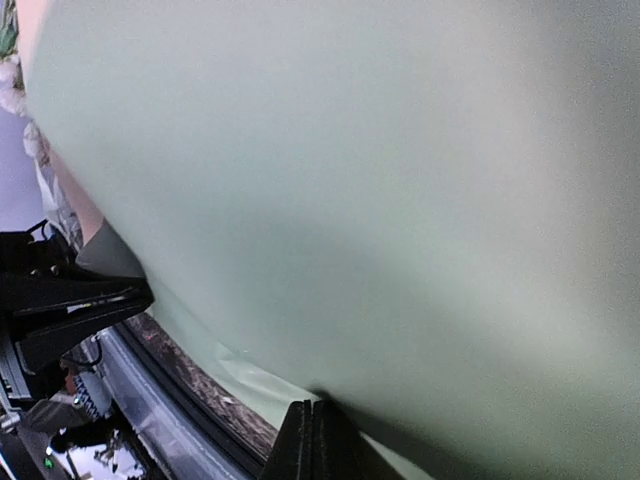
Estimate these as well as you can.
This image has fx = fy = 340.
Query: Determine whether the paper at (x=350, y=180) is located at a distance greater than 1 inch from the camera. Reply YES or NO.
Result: YES
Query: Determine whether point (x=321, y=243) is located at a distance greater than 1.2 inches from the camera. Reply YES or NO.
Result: YES
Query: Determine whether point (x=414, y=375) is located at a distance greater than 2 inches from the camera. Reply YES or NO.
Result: YES
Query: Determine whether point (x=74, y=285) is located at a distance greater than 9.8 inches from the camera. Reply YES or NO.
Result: NO
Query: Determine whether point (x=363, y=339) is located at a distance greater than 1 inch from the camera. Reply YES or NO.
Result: YES
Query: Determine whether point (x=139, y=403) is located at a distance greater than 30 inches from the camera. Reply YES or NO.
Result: NO
